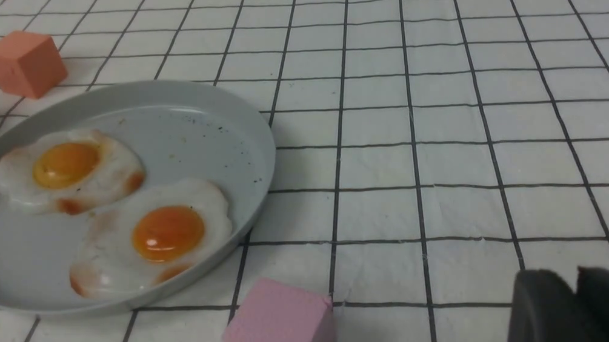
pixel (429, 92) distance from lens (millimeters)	385
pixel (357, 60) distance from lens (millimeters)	424
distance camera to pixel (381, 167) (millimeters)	333
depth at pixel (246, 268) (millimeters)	288
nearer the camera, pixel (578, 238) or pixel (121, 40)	pixel (578, 238)
